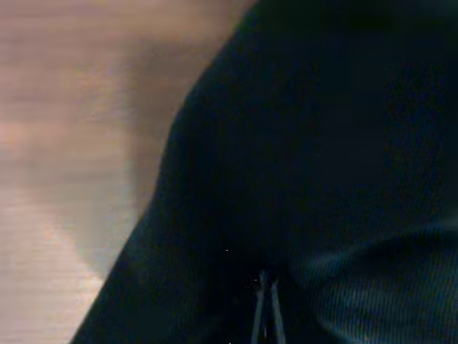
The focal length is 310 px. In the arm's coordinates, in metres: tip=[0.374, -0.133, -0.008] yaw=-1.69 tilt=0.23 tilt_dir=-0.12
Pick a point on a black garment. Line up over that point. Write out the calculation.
Black garment: at (366, 161)
Going straight down, the gripper lands at: (260, 265)
Error right in the image ≈ 0.033 m
Error up in the image ≈ 0.036 m
Image right, in the arm's axes = (cos(yaw), sin(yaw)) = (cos(-1.69), sin(-1.69)) = (-0.119, -0.993)
Image up, in the arm's axes = (-sin(yaw), cos(yaw)) = (0.993, -0.119)
Move = error right × image right + error up × image up = 0.033 × (-0.119, -0.993) + 0.036 × (0.993, -0.119) = (0.032, -0.037) m
New position = tip + move = (0.374, -0.133) + (0.032, -0.037) = (0.406, -0.170) m
Length of the move = √(0.032² + (-0.037)²) = 0.049 m
Lined up before the move (within 0.02 m)? 0.049 ≥ 0.02, so no
